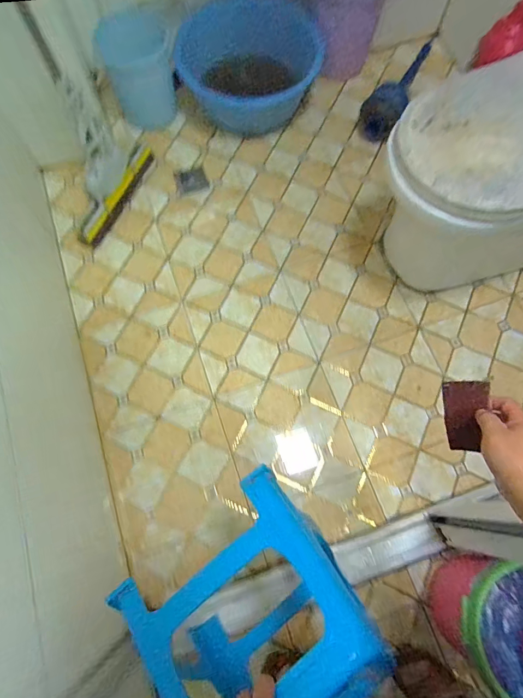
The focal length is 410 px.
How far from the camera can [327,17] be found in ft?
4.50

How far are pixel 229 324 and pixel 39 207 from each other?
24.59 inches

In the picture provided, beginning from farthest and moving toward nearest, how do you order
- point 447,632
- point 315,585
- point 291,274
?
1. point 291,274
2. point 447,632
3. point 315,585

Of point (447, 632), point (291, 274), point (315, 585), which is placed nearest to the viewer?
point (315, 585)

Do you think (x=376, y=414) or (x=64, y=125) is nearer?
(x=376, y=414)

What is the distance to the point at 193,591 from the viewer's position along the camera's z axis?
0.49m

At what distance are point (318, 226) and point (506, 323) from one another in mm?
623

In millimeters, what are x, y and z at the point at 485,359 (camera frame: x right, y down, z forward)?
(619, 31, 1128)

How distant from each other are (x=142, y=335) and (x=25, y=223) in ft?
1.29

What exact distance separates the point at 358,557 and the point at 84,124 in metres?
1.26

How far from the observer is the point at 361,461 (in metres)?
1.03

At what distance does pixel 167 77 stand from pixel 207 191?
1.354 feet

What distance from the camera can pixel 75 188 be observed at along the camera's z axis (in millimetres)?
1359

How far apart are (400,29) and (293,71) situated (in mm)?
374

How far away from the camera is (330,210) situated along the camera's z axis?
1305 millimetres

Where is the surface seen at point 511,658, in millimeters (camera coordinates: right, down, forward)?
(419, 519, 677)

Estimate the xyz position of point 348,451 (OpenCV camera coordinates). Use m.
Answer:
(0.224, 0.263, 1.042)

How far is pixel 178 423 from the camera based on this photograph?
3.450 feet

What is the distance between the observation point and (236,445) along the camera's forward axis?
1035 millimetres

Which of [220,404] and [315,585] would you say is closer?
[315,585]

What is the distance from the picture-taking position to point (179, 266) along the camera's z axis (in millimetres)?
1221

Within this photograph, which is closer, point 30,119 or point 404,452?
point 404,452

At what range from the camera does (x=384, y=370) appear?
111.1cm
